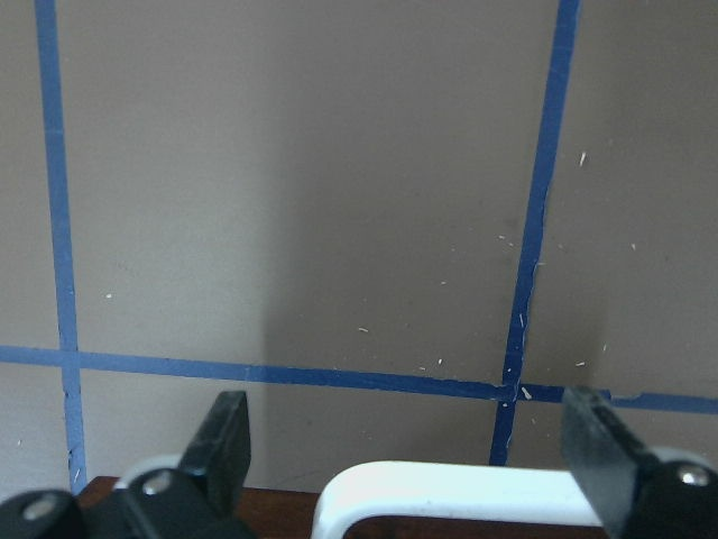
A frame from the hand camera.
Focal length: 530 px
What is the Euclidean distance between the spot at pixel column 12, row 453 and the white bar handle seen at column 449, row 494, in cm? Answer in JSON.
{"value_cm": 27.7}
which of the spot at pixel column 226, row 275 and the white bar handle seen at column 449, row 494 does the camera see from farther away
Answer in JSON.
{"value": "spot at pixel column 226, row 275"}
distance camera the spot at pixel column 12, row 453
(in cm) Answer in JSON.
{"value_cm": 30.3}
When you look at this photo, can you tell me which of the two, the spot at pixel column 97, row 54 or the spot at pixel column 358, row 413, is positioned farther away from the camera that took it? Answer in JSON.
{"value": "spot at pixel column 358, row 413"}
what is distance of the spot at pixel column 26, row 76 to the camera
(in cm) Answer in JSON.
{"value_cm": 25.3}
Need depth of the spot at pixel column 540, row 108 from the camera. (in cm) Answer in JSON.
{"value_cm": 24.9}
